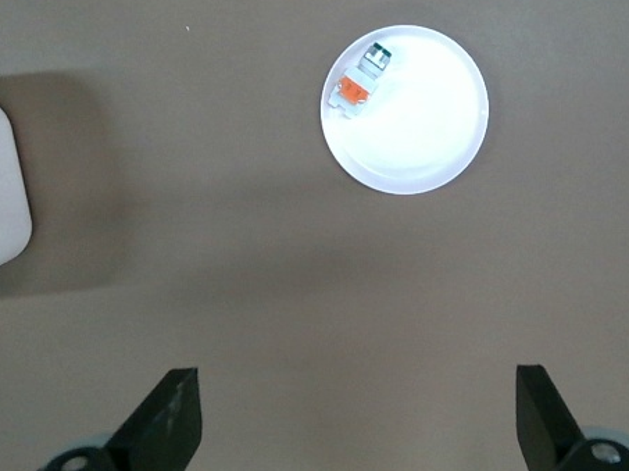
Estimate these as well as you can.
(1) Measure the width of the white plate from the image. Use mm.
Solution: 184 mm
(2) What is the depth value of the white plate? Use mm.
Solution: 605 mm
